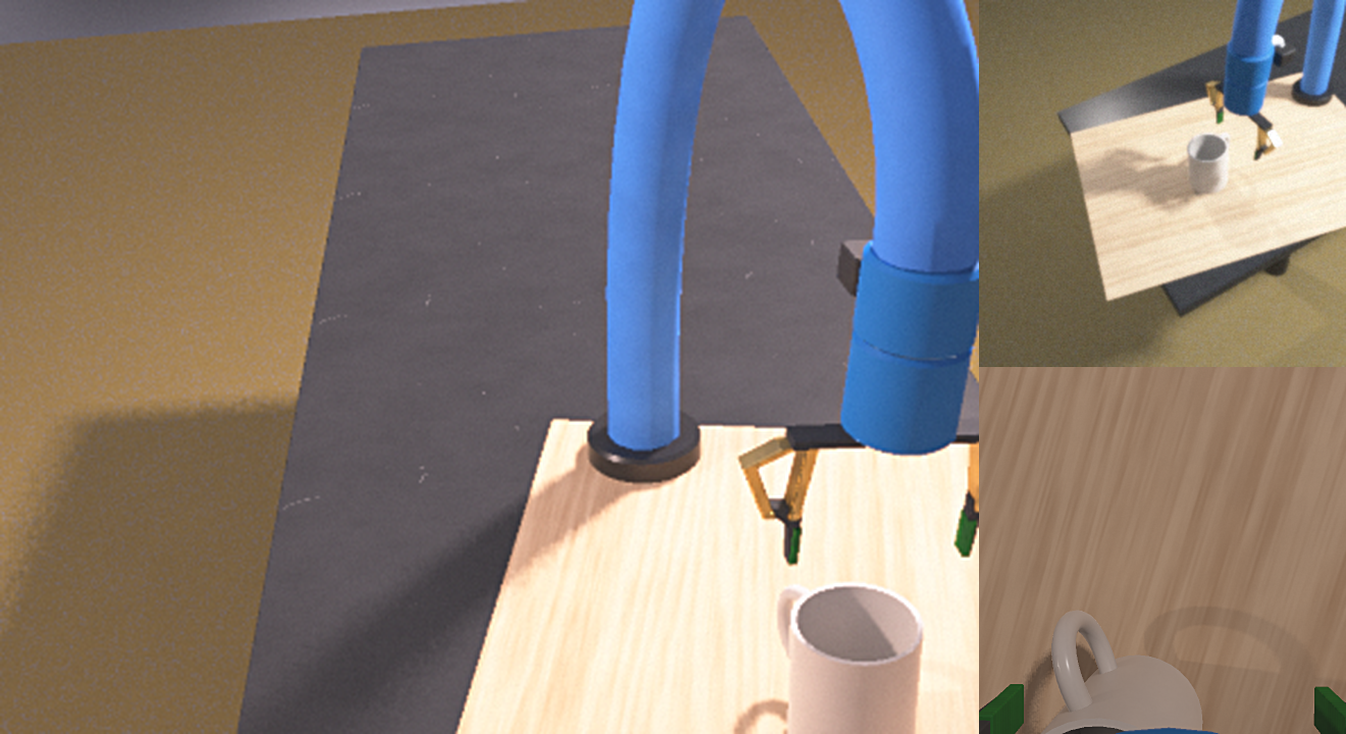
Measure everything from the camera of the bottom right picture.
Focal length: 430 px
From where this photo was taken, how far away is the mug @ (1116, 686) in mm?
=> 195
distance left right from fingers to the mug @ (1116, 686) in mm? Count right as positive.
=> -24
